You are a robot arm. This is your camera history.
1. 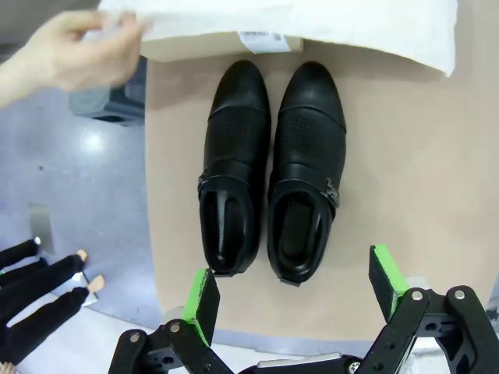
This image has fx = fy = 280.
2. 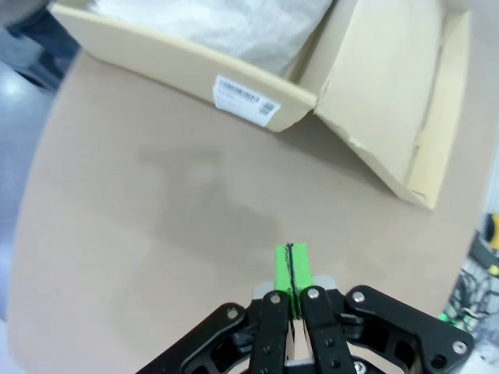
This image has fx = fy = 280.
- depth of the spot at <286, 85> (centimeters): 16.5
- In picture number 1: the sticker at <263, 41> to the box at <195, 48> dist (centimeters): 9.2
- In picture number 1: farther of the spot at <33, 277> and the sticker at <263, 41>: spot at <33, 277>
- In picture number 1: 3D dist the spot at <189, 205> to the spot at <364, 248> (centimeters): 26.8
